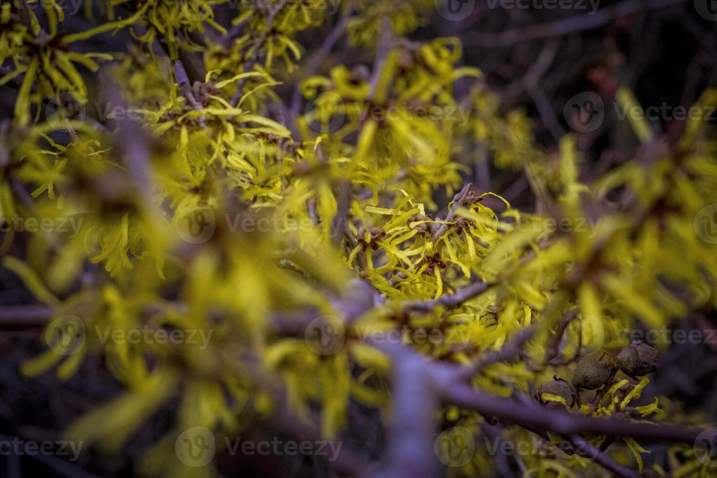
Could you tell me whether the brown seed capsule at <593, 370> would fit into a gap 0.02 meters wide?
Yes
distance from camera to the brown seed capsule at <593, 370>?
14 centimeters
